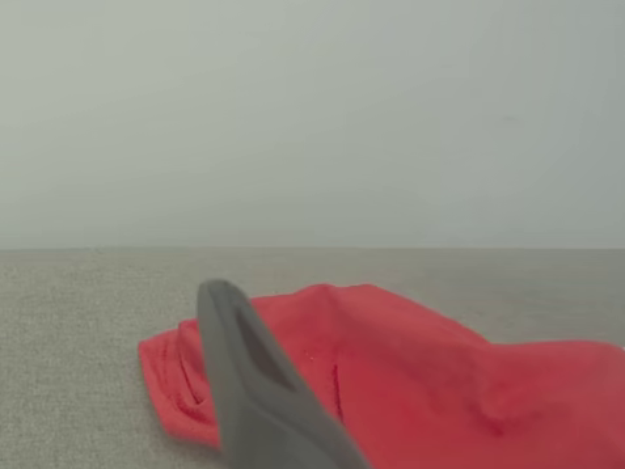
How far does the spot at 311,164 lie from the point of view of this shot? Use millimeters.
about 723 millimeters
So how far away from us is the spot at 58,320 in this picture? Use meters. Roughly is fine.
about 0.37 meters
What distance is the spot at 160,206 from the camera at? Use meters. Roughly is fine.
about 0.67 meters
